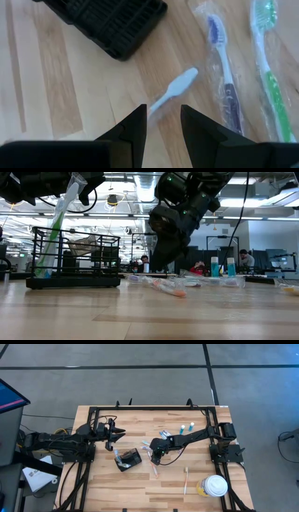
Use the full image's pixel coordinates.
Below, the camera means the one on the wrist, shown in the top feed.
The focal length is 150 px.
How far must the arm move sideways so the gripper is aligned with the pale toothbrush at (174, 88)? I need it in cm.
=> 1.2 cm right.
How far must the arm move sideways so the gripper is aligned with the toothbrush wrappers at (224, 70)?
a: 5.7 cm left
b: 5.7 cm right
=> b
remaining TCP advance to the toothbrush wrappers at (224, 70)?
a: 2.2 cm
b: 3.6 cm
=> b
How far is the pale toothbrush at (174, 88) from the tool's pointing line, up or down, in the wrist camera image? I need it in cm.
=> 0.4 cm up.
Along the gripper frame's vertical axis, how far is the toothbrush wrappers at (224, 70) from where the gripper points? I need it in cm.
=> 2.0 cm up.
